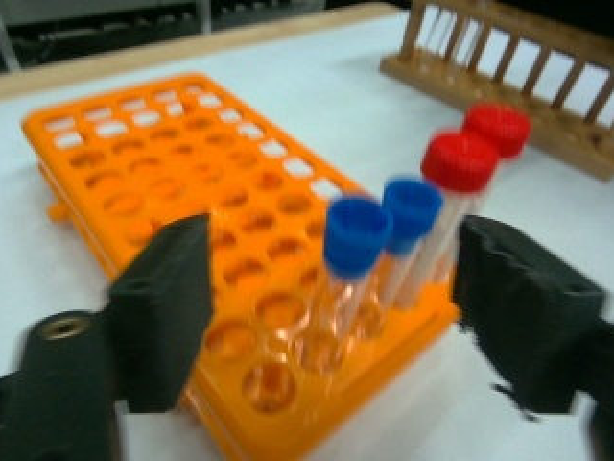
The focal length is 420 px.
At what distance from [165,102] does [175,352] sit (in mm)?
229

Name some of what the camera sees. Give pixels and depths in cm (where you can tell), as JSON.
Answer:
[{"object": "wooden rack", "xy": [540, 87]}, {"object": "orange rack", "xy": [177, 173], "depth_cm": 21.5}]

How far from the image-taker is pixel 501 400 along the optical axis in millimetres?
196

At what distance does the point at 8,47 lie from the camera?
4.455 ft

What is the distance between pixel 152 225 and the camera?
7.45 inches

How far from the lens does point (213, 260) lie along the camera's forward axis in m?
0.18

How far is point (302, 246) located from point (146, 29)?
222.6cm

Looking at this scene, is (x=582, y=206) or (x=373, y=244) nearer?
(x=373, y=244)

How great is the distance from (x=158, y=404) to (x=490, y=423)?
16.7cm

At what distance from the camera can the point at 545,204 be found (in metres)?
0.31

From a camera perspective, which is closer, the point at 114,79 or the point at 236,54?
the point at 114,79

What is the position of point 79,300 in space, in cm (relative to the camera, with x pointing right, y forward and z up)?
(-11.7, 21.0, -3.6)

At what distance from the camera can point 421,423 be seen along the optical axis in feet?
0.60

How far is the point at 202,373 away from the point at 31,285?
133mm

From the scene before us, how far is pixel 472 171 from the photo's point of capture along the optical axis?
11.9cm

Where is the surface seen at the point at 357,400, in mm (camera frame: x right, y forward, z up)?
(18, 145, -59)

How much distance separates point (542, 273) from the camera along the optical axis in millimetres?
73

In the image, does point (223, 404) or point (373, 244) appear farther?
point (223, 404)
